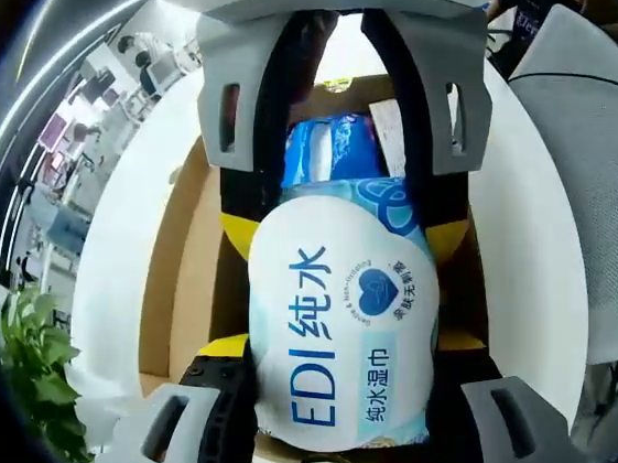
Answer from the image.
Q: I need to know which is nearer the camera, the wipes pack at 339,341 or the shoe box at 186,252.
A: The wipes pack, I think.
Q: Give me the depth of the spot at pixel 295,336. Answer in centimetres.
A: Roughly 7.9 cm from the viewpoint.
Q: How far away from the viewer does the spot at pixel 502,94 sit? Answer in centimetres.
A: Roughly 21.4 cm from the viewpoint.
